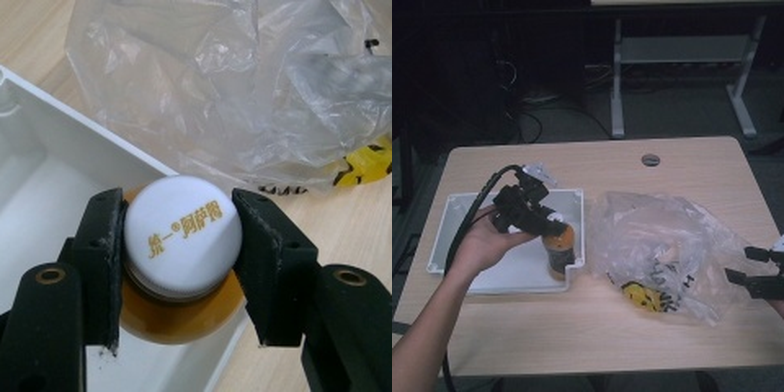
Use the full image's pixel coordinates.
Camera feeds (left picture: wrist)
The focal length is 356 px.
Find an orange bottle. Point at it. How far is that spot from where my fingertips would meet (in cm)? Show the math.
Where the fingertips would meet: at (177, 219), depth ≈ 11.4 cm
Orange bottle: at (182, 237), depth ≈ 9.1 cm
Forward = object depth − fingertip depth = 9.1 − 11.4 = -2.3 cm
Right of the fingertips ≈ -0.1 cm
Down from the fingertips ≈ 0.3 cm
Distance = √(forward² + right² + down²) = √((-2.3)² + (-0.1)² + 0.3²) = 2.3 cm
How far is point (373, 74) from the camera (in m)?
0.241
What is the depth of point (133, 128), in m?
0.225
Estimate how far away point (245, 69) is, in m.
0.167
